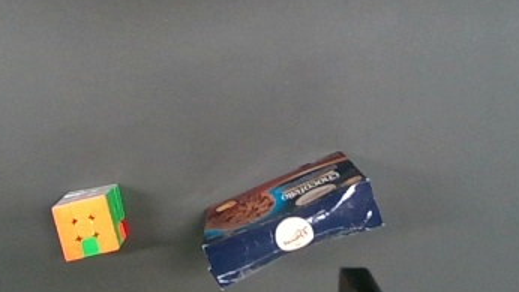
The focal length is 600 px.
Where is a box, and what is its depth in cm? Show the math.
Location: (323, 199)
Opposite edges: (204, 250), (370, 184)
Span in pixels = sqrt((370 - 204)^2 + (250 - 184)^2) = 179 px
Actual span ≈ 15.5 cm
Depth = focal length * actual span / span in pixels = 600 * 15.5 / 179 = 52.0 cm
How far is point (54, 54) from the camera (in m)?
0.62
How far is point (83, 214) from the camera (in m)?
0.56
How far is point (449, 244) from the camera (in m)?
0.62
